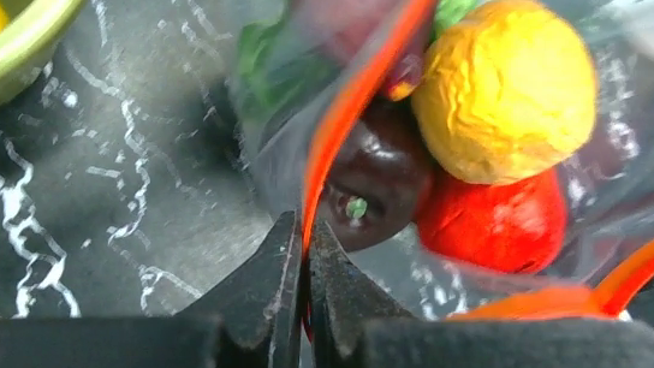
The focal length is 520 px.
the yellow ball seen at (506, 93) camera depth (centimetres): 15
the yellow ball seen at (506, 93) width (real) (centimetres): 5
